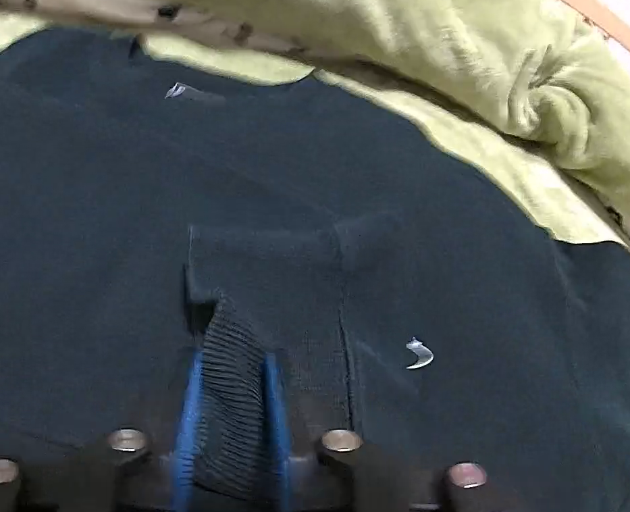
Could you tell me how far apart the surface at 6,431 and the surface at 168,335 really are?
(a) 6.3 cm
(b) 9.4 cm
a
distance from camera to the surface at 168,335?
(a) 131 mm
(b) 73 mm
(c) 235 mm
a
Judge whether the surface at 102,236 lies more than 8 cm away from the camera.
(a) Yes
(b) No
a
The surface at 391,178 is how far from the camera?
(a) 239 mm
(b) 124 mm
a
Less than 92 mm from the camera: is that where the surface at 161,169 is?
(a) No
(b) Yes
a
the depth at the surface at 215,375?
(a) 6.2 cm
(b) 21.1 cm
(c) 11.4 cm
c
